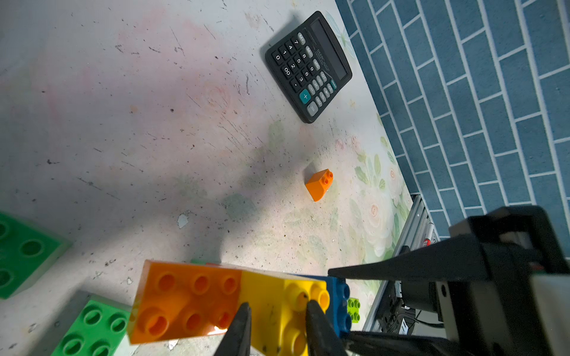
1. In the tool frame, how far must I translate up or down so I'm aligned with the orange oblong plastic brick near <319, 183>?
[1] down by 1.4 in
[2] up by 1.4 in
1
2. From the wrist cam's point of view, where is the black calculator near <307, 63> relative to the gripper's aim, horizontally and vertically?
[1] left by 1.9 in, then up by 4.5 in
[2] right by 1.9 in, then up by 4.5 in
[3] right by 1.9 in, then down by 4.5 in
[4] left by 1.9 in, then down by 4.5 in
2
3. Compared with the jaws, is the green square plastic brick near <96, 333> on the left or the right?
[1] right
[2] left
2
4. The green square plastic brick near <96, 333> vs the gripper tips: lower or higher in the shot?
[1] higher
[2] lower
2
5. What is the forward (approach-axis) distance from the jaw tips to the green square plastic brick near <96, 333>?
0.6 in
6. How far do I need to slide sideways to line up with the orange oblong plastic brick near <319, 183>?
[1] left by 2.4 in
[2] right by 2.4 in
2
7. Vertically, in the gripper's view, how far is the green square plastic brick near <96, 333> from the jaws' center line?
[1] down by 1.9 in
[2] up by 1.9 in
1
